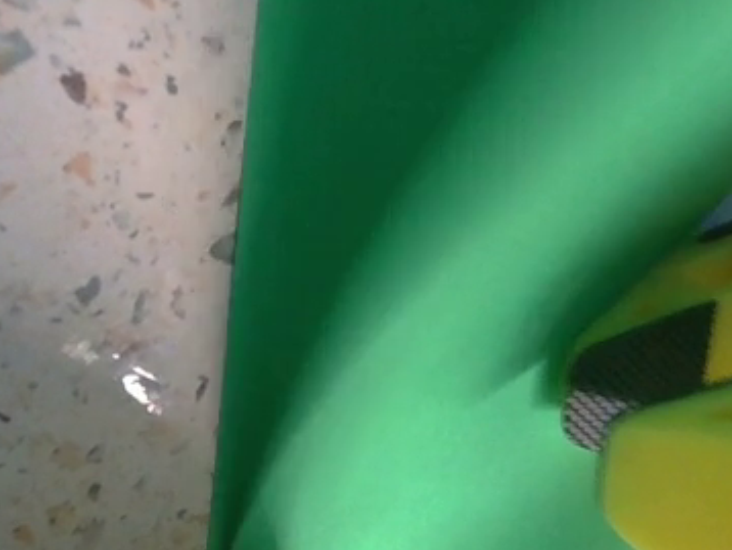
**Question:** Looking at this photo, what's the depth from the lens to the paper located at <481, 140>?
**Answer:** approx. 9.9 centimeters

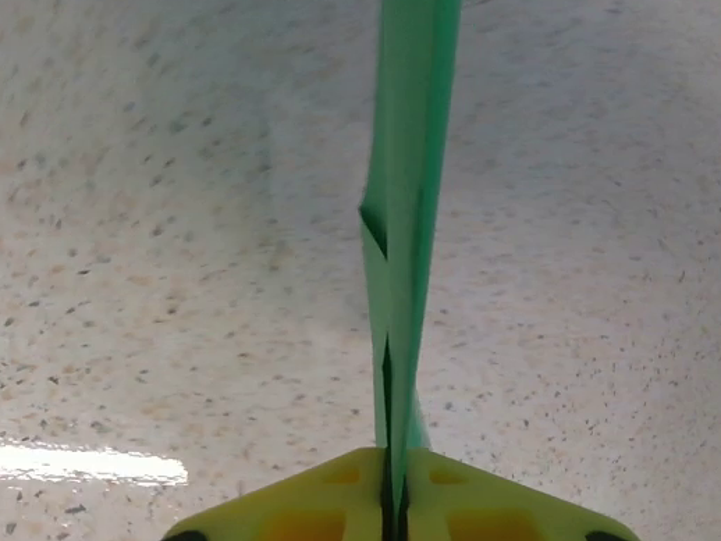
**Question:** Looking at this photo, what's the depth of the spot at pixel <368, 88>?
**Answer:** approx. 20.8 centimeters

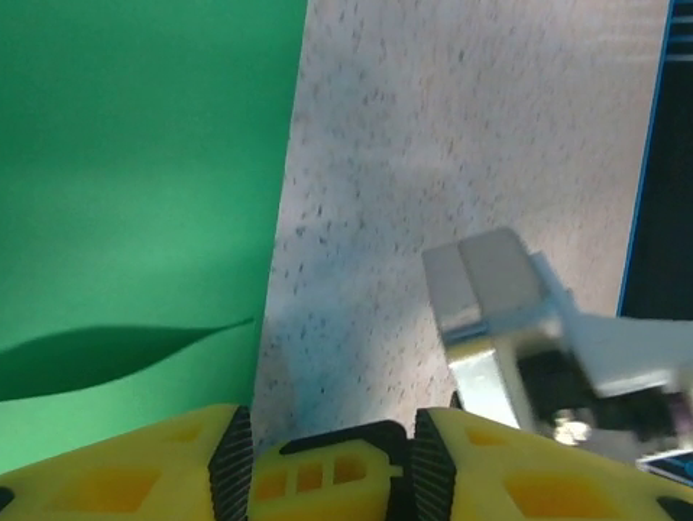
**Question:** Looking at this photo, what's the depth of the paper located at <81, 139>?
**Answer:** approx. 11.2 centimeters

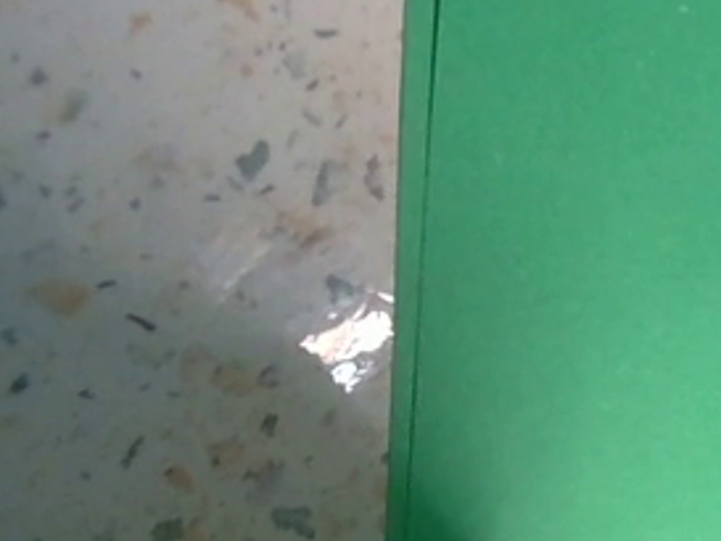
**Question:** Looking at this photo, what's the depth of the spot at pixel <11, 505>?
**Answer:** approx. 6.6 centimeters

